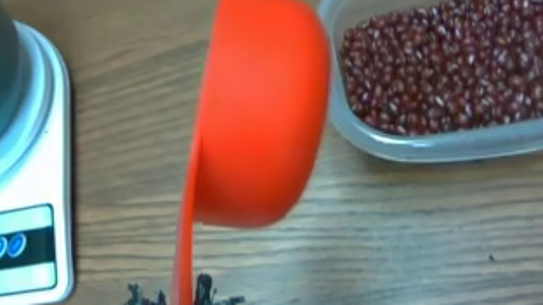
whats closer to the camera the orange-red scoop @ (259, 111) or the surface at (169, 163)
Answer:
orange-red scoop @ (259, 111)
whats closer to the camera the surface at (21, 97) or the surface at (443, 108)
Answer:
surface at (443, 108)
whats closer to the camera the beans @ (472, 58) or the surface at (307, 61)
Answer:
surface at (307, 61)
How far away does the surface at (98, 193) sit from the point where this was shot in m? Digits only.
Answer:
0.380
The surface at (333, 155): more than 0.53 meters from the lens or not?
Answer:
No.
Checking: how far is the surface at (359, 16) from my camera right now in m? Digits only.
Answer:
0.341
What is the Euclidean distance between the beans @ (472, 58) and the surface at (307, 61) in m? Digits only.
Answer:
0.224
